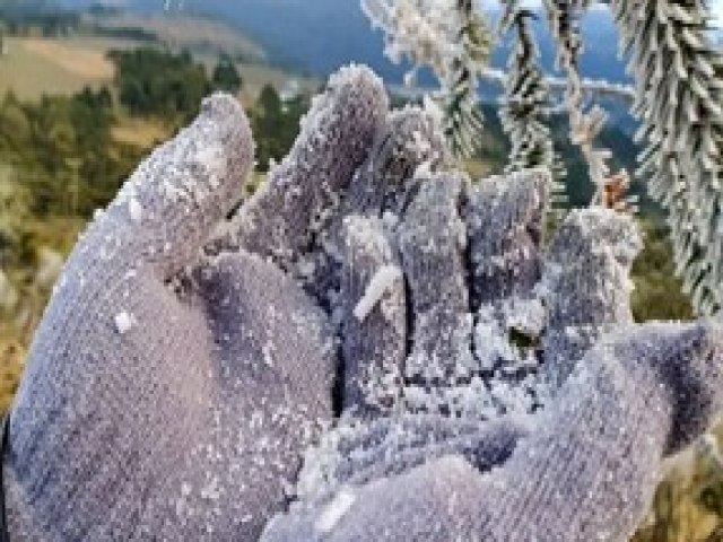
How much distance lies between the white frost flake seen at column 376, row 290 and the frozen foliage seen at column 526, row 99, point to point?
0.125 meters.
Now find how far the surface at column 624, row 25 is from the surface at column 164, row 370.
0.191 meters.
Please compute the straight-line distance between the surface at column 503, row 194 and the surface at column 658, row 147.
0.055 meters.
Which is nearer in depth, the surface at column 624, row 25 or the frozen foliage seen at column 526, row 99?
The surface at column 624, row 25.
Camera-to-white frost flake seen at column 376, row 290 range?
0.777 meters.
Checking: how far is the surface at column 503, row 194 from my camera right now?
0.777 meters.
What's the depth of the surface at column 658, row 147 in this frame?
0.762 meters.
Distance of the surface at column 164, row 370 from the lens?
0.767 meters.
